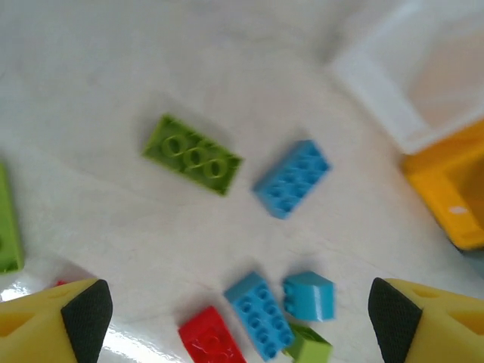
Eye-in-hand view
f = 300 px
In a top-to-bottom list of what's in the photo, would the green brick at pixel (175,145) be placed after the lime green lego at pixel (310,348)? No
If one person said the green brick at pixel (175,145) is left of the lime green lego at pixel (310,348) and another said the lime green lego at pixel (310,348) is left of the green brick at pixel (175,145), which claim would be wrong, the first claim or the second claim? The second claim
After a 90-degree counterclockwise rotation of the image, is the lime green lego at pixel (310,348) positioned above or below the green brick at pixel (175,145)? Above
